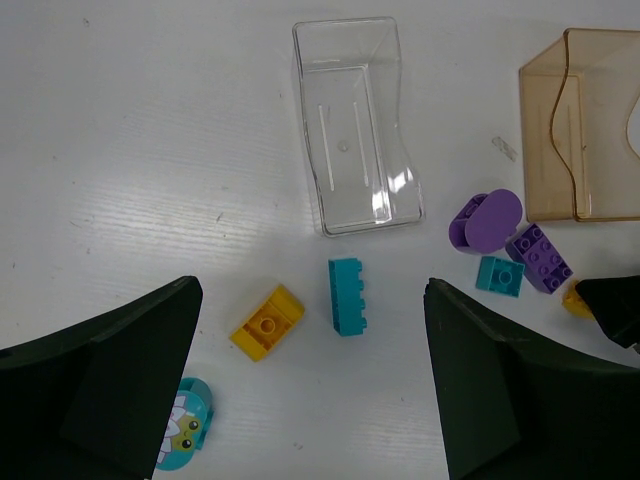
Tell me the sideways distance I'd have to cover to line up with the yellow plastic brick at (267, 325). (Unit: inches)
left: 1.5

How far ahead of the fingertips, along the gripper's axis, is the yellow plastic brick at (267, 325)? (Unit: inches) Just the number.
2.8

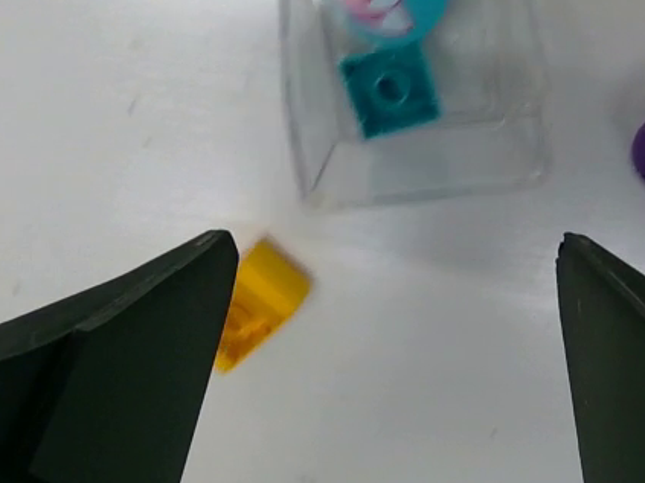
Tell me the sideways distance I'd have to cover to line up with the yellow plastic brick at (273, 285). (Unit: inches)
left: 2.0

How far ahead of the fingertips, along the gripper's axis, is the pale teal oval lego at (388, 11)? (Unit: inches) Just the number.
3.5

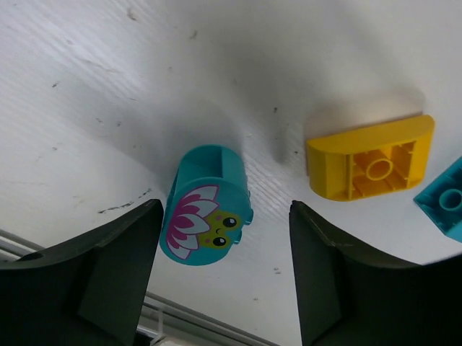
Tell me the sideways distance I'd have to cover to line up with the pale teal oval lego at (209, 166). (Unit: inches)
left: 0.2

How far ahead of the fingertips, along the gripper's axis, is the yellow plastic brick at (380, 158)? (Unit: inches) Just the number.
0.4

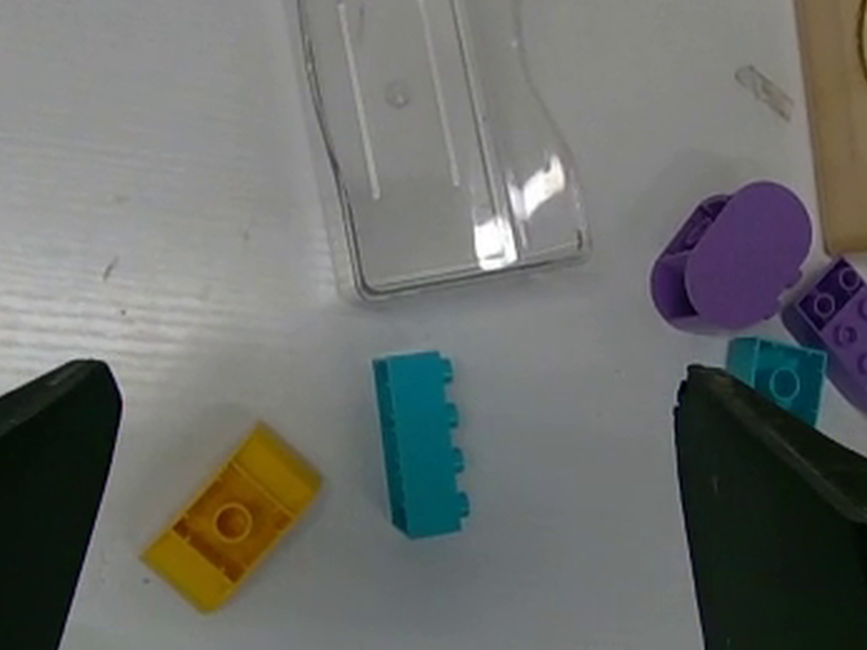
Tell me the sideways distance I'd have to cover to line up with the yellow plastic brick at (256, 496). (Unit: inches)
left: 1.9

How far ahead of the fingertips, along the gripper's axis, is the long teal plastic brick at (428, 506)? (Unit: inches) Just the number.
2.9

